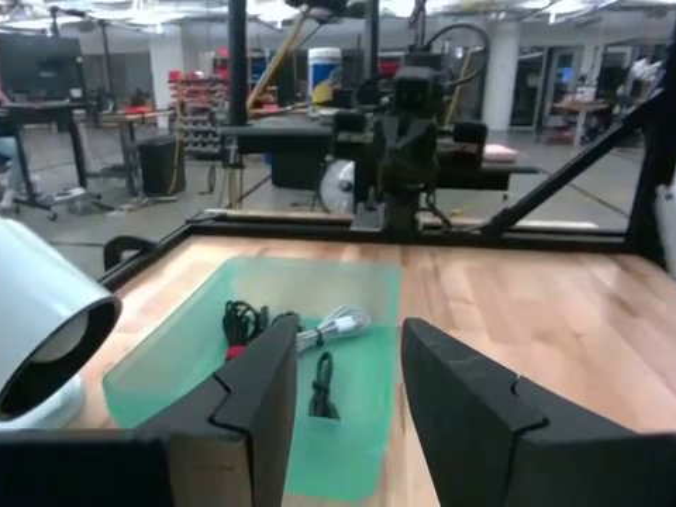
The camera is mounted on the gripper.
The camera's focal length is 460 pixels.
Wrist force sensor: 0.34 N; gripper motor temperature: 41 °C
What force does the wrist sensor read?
0.34 N

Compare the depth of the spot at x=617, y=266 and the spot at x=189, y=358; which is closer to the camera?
spot at x=189, y=358

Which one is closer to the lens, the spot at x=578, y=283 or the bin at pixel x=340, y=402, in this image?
bin at pixel x=340, y=402

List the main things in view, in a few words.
Gripper, green tray, cables, wooden table, robot arm, white object

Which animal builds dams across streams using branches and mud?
The beaver

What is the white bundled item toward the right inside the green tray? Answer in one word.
Cable

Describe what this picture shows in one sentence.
A robot gripper is held over a wooden table in a workshop, facing a translucent green tray with several bundled cables in it.

